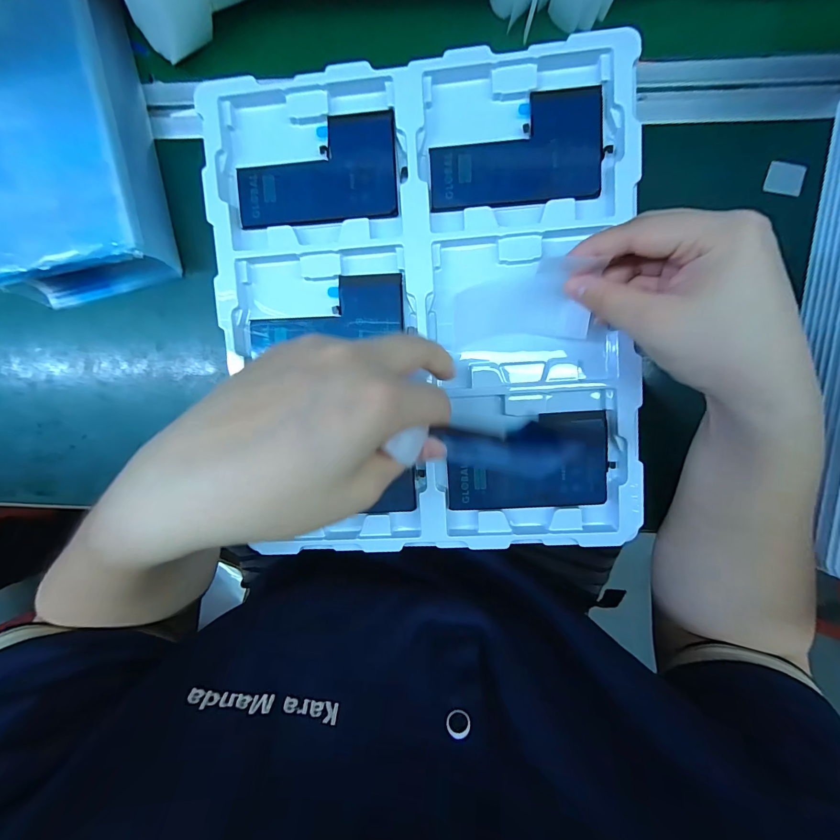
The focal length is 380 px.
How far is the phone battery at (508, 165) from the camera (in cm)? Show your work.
Edges: (429, 157), (603, 142)
Actual size ≈ 11.2 cm
Size in pixels = √((603 - 429)² + (157 - 142)²) = 175 px
Distance = focal length · actual size / size in pixels = 380 · 11.2 / 175 = 24.3 cm
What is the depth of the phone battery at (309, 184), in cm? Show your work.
Edges: (237, 178), (396, 163)
Actual size ≈ 10.7 cm
Size in pixels = √((396 - 237)² + (178 - 163)²) = 160 px
Distance = focal length · actual size / size in pixels = 380 · 10.7 / 160 = 25.4 cm
